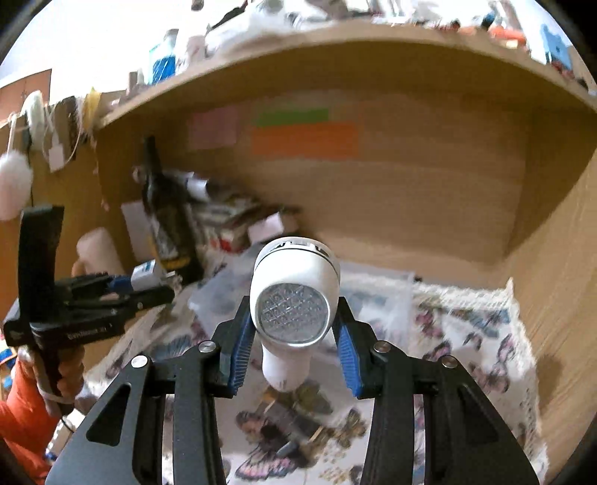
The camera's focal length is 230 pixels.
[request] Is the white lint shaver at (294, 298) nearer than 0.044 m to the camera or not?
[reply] nope
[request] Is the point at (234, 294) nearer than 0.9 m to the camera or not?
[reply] yep
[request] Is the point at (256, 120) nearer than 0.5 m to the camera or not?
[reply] yep
